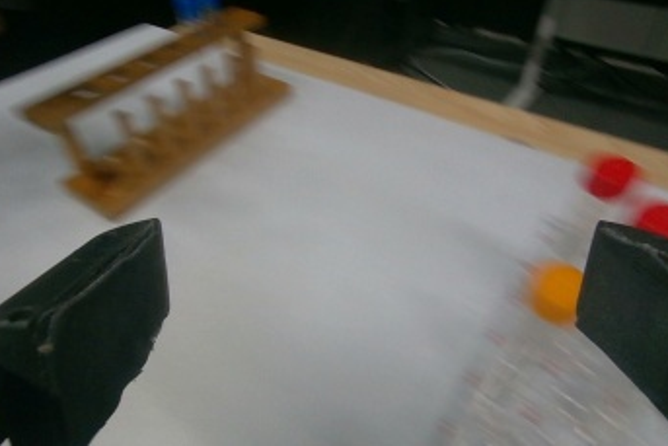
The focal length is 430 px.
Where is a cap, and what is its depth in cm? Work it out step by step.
Location: (614, 172)
Edge pixels: (592, 194), (624, 158)
Span in pixels = sqrt((624 - 592)**2 + (194 - 158)**2) = 48 px
True span ~ 2.1 cm
Depth = focal length * true span / span in pixels = 430 * 2.1 / 48 = 18.8 cm
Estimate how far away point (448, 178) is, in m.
0.374
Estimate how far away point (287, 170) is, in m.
0.385
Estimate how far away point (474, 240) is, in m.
0.321
